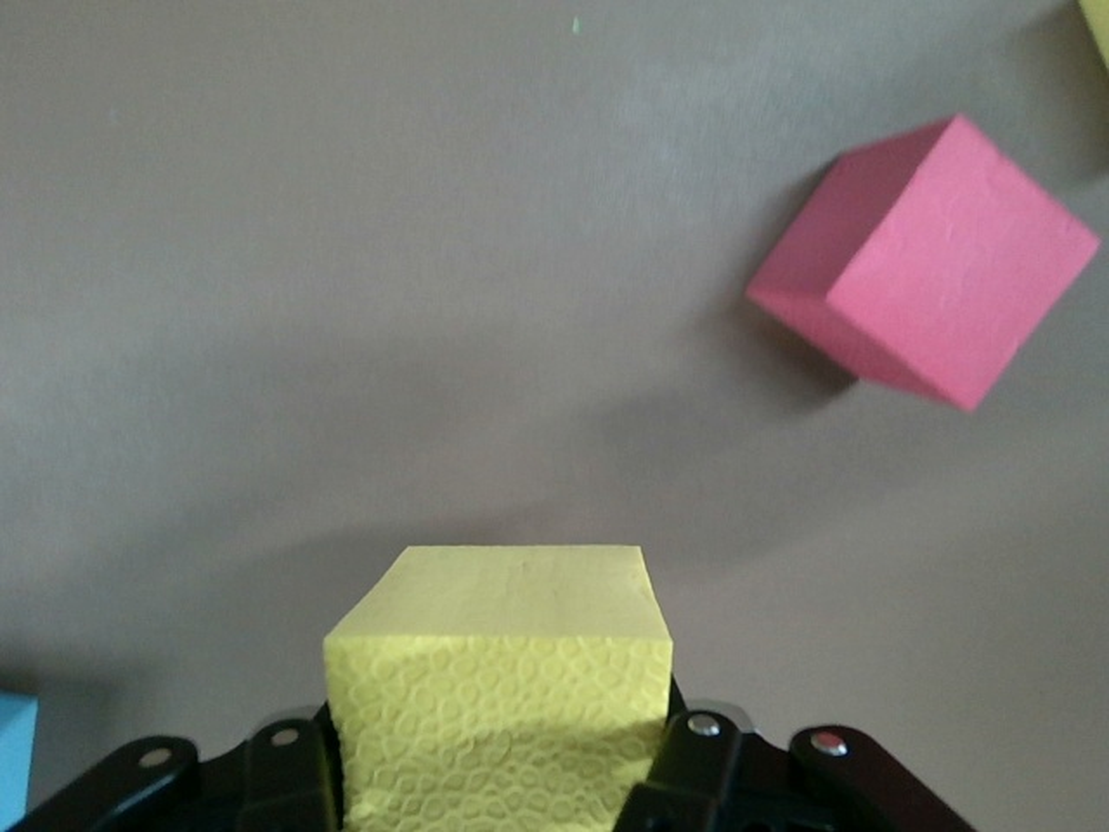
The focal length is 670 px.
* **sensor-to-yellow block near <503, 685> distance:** 113 mm
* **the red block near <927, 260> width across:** 82 mm
